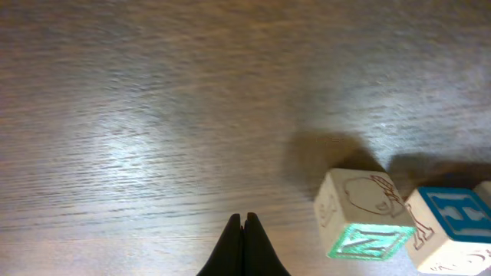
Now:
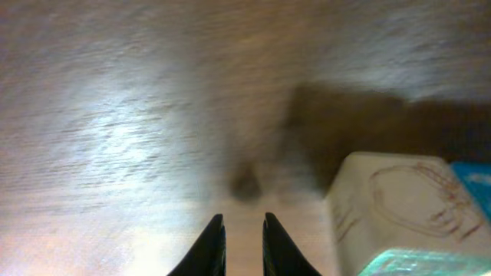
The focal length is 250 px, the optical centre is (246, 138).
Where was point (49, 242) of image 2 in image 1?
[143, 245]
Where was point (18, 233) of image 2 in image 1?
[123, 237]
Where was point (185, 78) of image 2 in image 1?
[309, 124]
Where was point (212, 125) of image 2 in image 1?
[315, 151]
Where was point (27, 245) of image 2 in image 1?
[122, 248]
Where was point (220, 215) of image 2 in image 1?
on the gripper
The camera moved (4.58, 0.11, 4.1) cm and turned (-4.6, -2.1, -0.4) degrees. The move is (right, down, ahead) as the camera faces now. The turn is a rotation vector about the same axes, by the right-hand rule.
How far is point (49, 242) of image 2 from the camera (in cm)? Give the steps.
In image 1: (143, 245)
Lens distortion: small
Without the rotation = (143, 245) rotated by (4.6, 2.1, 0.4) degrees = (156, 220)
Shift in x = 156 - 49 = 107 px
Pixels from centre = 156 - 246 = -90 px
Depth = (focal length * move right - pixels from centre * move ahead) / shift = (250 * 4.58 - (-90) * 4.1) / 107 = (1145 - (-369)) / 107 = 1514 / 107 = 14.1 cm
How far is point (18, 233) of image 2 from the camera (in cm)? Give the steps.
In image 1: (123, 237)
Lens distortion: small
Without the rotation = (123, 237) rotated by (4.6, 2.1, 0.4) degrees = (137, 212)
Shift in x = 137 - 18 = 119 px
Pixels from centre = 137 - 246 = -109 px
Depth = (focal length * move right - pixels from centre * move ahead) / shift = (250 * 4.58 - (-109) * 4.1) / 119 = (1145 - (-446.9)) / 119 = 1591.9 / 119 = 13.4 cm
